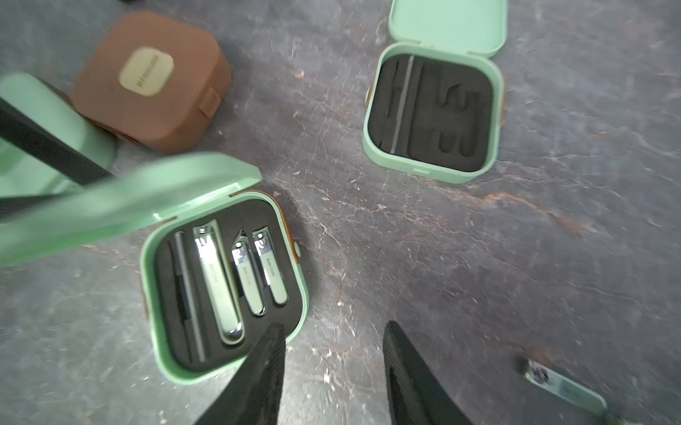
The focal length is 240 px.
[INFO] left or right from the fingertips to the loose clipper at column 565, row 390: right
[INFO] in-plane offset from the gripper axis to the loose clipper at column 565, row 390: right by 162 mm, down by 96 mm
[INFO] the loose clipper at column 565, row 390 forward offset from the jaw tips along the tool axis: 35 mm
